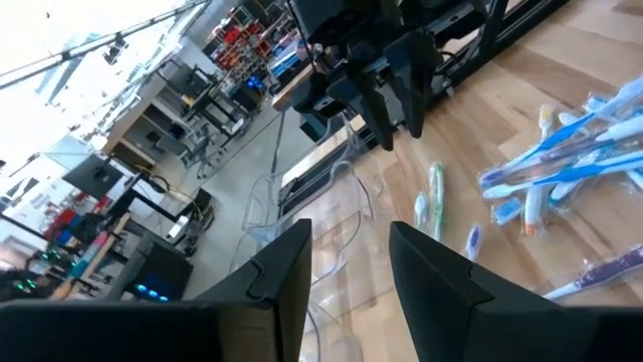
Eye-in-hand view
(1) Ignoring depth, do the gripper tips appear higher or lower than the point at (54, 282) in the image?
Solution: Higher
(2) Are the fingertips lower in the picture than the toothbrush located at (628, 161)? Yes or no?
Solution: Yes
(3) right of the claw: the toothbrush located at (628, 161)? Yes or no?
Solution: Yes
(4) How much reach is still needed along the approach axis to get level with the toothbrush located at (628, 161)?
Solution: Approx. 17.5 cm
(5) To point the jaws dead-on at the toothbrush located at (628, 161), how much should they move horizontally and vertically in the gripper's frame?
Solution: 25.5 cm right, 2.2 cm down
